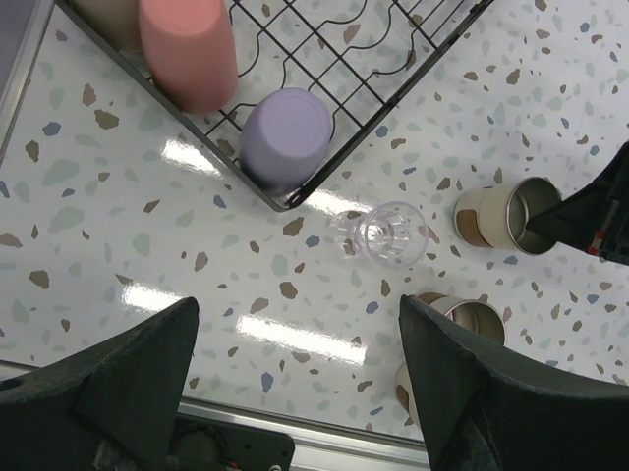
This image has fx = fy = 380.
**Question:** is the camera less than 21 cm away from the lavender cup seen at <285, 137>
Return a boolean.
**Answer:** False

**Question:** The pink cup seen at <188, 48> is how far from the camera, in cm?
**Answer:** Measured from the camera, the pink cup seen at <188, 48> is 26.3 cm away.

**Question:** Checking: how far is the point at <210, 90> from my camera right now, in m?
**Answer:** In this image, the depth of the point at <210, 90> is roughly 0.319 m.

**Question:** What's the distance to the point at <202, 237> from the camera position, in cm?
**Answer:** From the viewpoint of this photo, the point at <202, 237> is 38.6 cm away.

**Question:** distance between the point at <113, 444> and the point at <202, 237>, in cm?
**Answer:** The Euclidean distance from the point at <113, 444> to the point at <202, 237> measures 31.3 cm.

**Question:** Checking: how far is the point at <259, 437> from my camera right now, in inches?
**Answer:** The range from the camera to the point at <259, 437> is 15.6 in.

